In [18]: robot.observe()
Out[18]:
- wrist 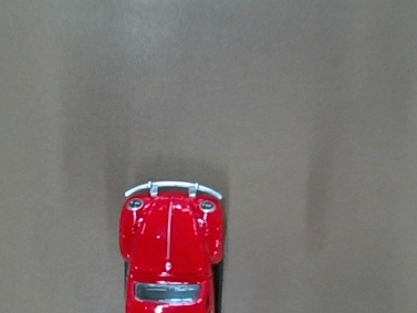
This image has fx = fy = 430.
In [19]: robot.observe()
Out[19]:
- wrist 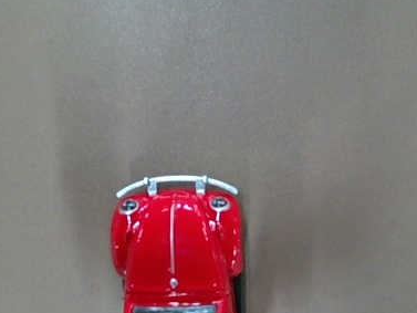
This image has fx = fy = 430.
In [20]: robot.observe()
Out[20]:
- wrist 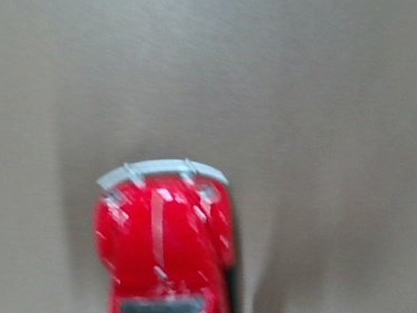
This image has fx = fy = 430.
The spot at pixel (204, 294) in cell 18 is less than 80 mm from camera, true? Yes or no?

no

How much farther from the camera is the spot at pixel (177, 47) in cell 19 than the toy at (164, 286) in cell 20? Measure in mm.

24 mm

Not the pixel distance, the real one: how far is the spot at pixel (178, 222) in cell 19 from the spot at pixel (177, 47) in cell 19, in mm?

~62 mm

